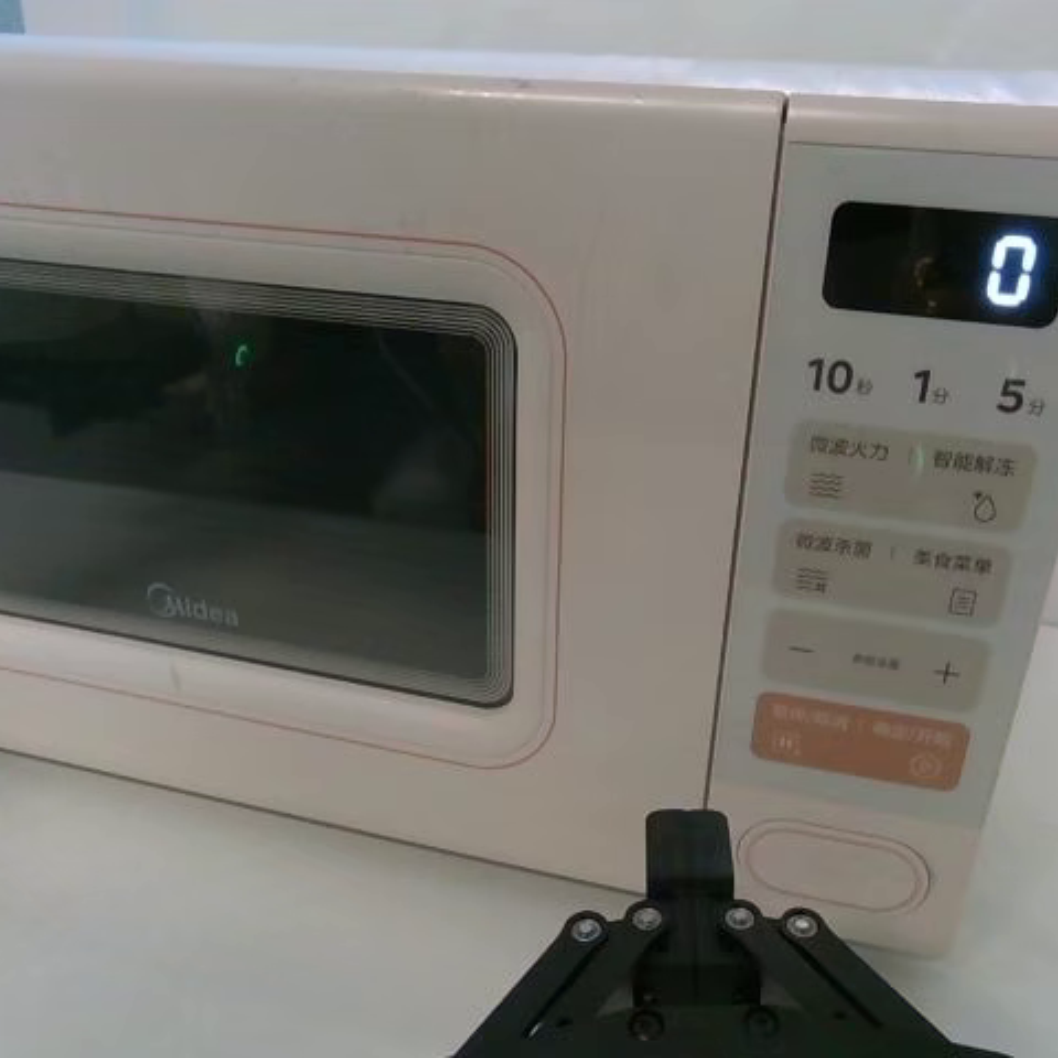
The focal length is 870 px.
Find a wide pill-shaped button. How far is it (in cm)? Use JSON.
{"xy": [834, 865], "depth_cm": 26.3}
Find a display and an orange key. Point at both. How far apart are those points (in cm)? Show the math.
Display: at (948, 265), depth ≈ 19.6 cm
Orange key: at (862, 739), depth ≈ 24.5 cm
Gap in the image plane ≈ 11.9 cm
Depth gap = 24.5 - 19.6 = 4.9 cm
Distance = sqrt(gap in the image plane^2 + depth gap^2) = sqrt(11.9^2 + 4.9^2) = 12.9 cm
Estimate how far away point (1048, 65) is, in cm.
45.1
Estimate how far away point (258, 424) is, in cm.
25.6
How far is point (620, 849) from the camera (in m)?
0.280
